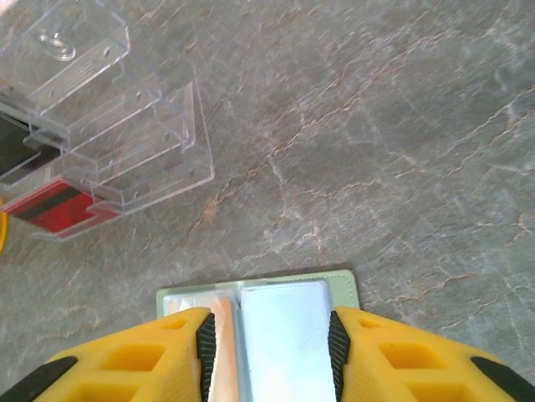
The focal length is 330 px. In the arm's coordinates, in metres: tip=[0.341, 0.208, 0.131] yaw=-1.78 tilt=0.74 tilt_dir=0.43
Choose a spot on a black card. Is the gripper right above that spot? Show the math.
Black card: at (17, 146)
Spot straight below the gripper: (363, 278)
Offset right in the image ≈ -0.244 m
Offset up in the image ≈ 0.092 m
Image right, in the arm's axes = (cos(yaw), sin(yaw)) = (cos(-1.78), sin(-1.78)) = (-0.208, -0.978)
Image up, in the arm's axes = (-sin(yaw), cos(yaw)) = (0.978, -0.208)
Move = offset right × image right + offset up × image up = -0.244 × (-0.208, -0.978) + 0.092 × (0.978, -0.208) = (0.141, 0.219) m
Target = tip + move = (0.341, 0.208) + (0.141, 0.219) = (0.482, 0.427) m
Distance to move = √(0.141² + 0.219²) = 0.260 m
Lined up (within 0.02 m)? 0.260 ≥ 0.02, so no
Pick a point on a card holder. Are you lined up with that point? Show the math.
Card holder: at (284, 306)
Spot straight below the gripper: (363, 278)
Offset right in the image ≈ -0.048 m
Offset up in the image ≈ -0.018 m
Image right, in the arm's axes = (cos(yaw), sin(yaw)) = (cos(-1.78), sin(-1.78)) = (-0.208, -0.978)
Image up, in the arm's axes = (-sin(yaw), cos(yaw)) = (0.978, -0.208)
Move = offset right × image right + offset up × image up = -0.048 × (-0.208, -0.978) + (-0.018) × (0.978, -0.208) = (-0.008, 0.051) m
Target = tip + move = (0.341, 0.208) + (-0.008, 0.051) = (0.333, 0.259) m
Distance to move = √((-0.008)² + 0.051²) = 0.052 m
Lined up (within 0.02 m)? 0.052 ≥ 0.02, so no
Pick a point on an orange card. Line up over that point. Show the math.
Orange card: at (221, 314)
Spot straight below the gripper: (363, 278)
Offset right in the image ≈ -0.091 m
Offset up in the image ≈ -0.027 m
Image right, in the arm's axes = (cos(yaw), sin(yaw)) = (cos(-1.78), sin(-1.78)) = (-0.208, -0.978)
Image up, in the arm's axes = (-sin(yaw), cos(yaw)) = (0.978, -0.208)
Move = offset right × image right + offset up × image up = -0.091 × (-0.208, -0.978) + (-0.027) × (0.978, -0.208) = (-0.007, 0.095) m
Target = tip + move = (0.341, 0.208) + (-0.007, 0.095) = (0.334, 0.303) m
Distance to move = √((-0.007)² + 0.095²) = 0.095 m
Lined up already (within 0.02 m)? 0.095 ≥ 0.02, so no
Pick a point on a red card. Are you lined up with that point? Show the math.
Red card: at (58, 205)
Spot straight below the gripper: (363, 278)
Offset right in the image ≈ -0.243 m
Offset up in the image ≈ 0.051 m
Image right, in the arm's axes = (cos(yaw), sin(yaw)) = (cos(-1.78), sin(-1.78)) = (-0.208, -0.978)
Image up, in the arm's axes = (-sin(yaw), cos(yaw)) = (0.978, -0.208)
Move = offset right × image right + offset up × image up = -0.243 × (-0.208, -0.978) + 0.051 × (0.978, -0.208) = (0.100, 0.227) m
Target = tip + move = (0.341, 0.208) + (0.100, 0.227) = (0.441, 0.435) m
Distance to move = √(0.100² + 0.227²) = 0.248 m
Lined up (within 0.02 m)? 0.248 ≥ 0.02, so no
